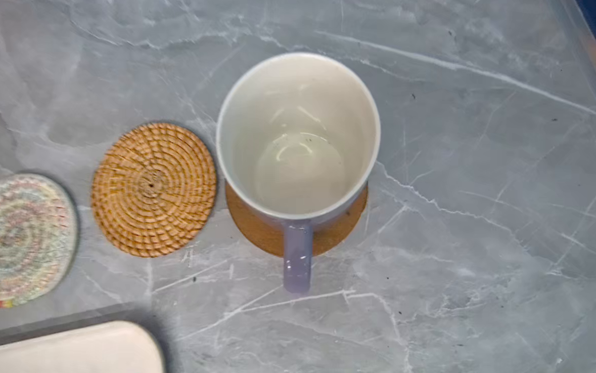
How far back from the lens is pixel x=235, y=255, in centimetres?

26.2

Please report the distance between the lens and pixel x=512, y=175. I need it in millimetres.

274

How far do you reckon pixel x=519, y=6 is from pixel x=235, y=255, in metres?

0.306

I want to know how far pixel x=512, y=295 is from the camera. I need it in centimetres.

25.2

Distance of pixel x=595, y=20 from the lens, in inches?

13.9

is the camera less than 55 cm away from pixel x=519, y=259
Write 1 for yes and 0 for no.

1

